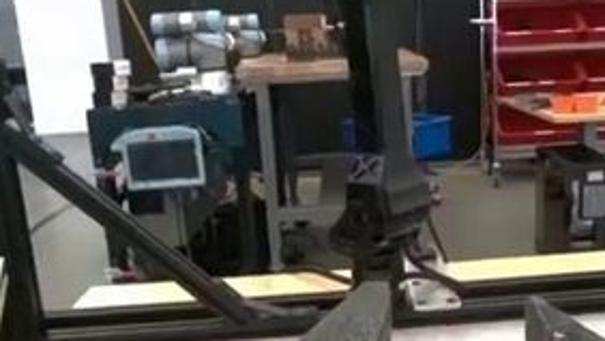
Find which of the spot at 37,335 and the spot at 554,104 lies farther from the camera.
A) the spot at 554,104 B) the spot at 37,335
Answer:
A) the spot at 554,104
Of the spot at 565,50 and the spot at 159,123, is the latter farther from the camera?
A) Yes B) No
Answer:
B) No
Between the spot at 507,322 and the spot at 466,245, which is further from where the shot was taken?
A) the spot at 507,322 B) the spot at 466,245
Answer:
B) the spot at 466,245
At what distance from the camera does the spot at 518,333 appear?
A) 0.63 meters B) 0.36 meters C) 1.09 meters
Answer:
A) 0.63 meters
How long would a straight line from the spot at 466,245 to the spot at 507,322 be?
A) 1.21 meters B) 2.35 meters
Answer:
B) 2.35 meters
